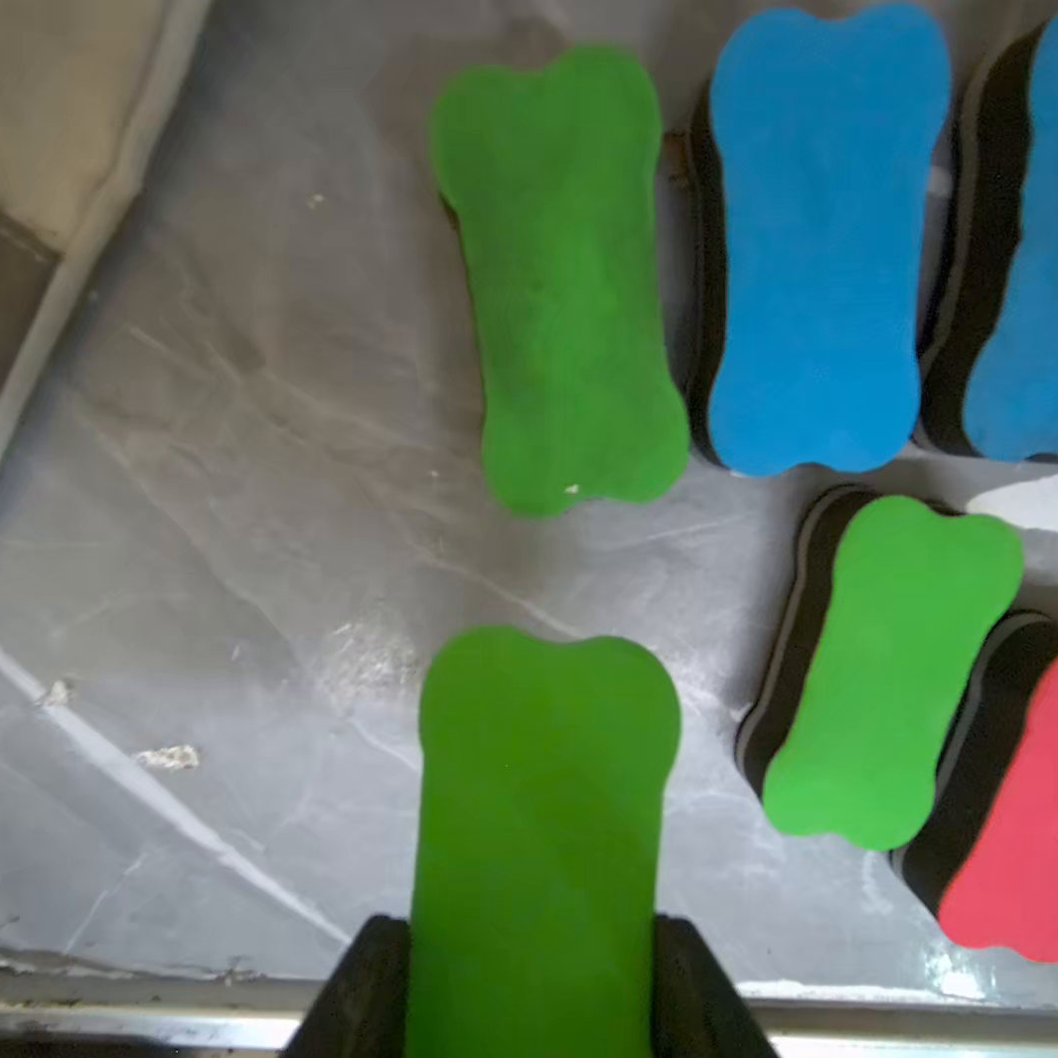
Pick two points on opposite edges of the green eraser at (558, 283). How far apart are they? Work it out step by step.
Physical size ≈ 3.2 cm
Edges: (472, 298), (656, 267)
Apparent size = √((656 − 472)² + (298 − 267)²) = 187 px
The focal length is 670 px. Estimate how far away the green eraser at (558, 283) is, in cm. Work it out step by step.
Distance = focal length × physical size / apparent size = 670 × 3.2 / 187 = 11.5 cm
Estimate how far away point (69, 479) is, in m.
0.142
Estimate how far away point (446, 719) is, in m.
0.090
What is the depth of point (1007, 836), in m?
0.147
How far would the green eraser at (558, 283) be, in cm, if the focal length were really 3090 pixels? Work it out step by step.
Distance = focal length × physical size / apparent size = 3090 × 3.2 / 187 = 52.9 cm
